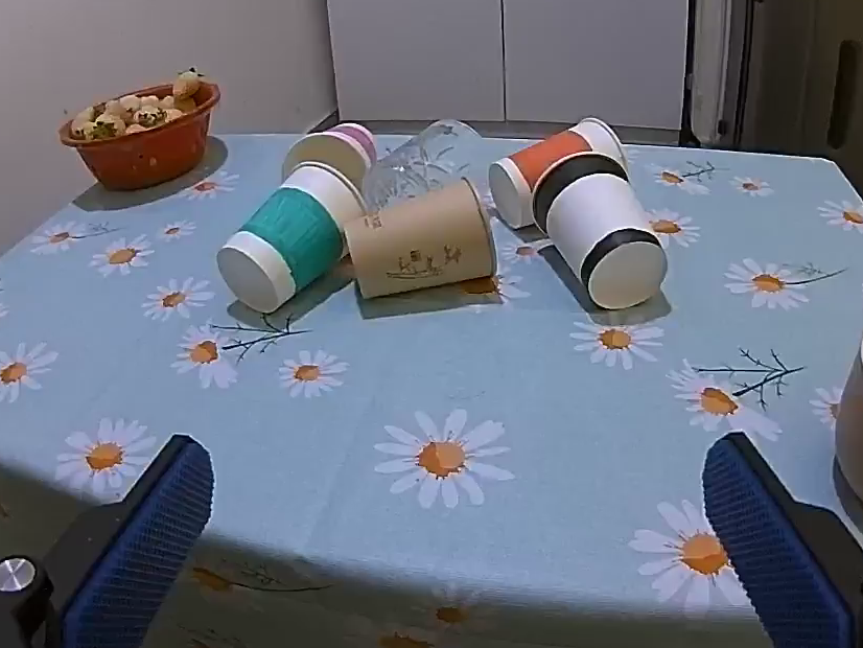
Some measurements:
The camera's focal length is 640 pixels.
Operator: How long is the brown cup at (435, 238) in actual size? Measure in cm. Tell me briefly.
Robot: Around 8.7 cm long.
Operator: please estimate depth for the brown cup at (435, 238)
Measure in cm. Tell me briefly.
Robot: Close to 40.0 cm.
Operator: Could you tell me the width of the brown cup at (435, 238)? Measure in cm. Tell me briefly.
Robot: About 5.8 cm.
